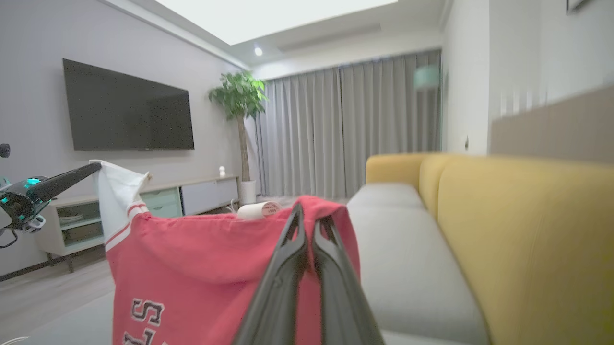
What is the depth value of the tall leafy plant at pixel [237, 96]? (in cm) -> About 329.4 cm.
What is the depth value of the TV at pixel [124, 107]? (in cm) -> About 213.6 cm.
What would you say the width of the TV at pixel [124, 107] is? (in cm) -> 71.3 cm wide.
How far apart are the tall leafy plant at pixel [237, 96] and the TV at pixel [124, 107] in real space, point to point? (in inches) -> roughly 57.8 in
